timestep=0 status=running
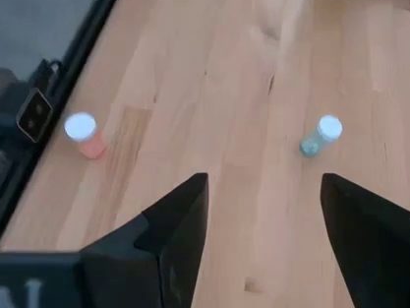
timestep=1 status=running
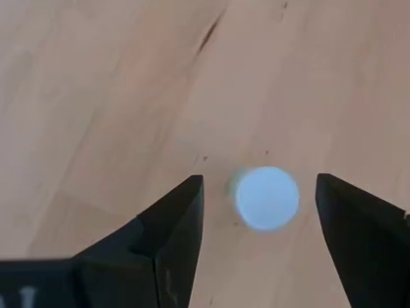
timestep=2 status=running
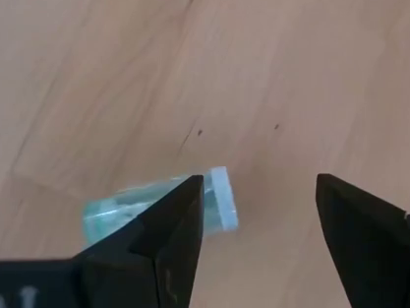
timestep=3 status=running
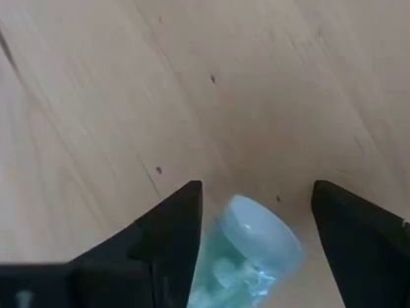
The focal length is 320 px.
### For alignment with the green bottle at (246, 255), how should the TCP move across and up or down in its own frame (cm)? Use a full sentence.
Lining the jaws up with the green bottle at (246, 255) requires a translation of 0.7 centimeters left and 2.0 centimeters down.

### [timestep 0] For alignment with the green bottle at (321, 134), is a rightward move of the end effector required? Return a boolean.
True

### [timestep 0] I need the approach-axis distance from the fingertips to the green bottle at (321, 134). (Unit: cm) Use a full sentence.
Along the gripper's pointing direction, the green bottle at (321, 134) lies ahead of the fingertips by 22.8 centimeters.

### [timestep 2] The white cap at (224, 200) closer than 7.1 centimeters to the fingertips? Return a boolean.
True

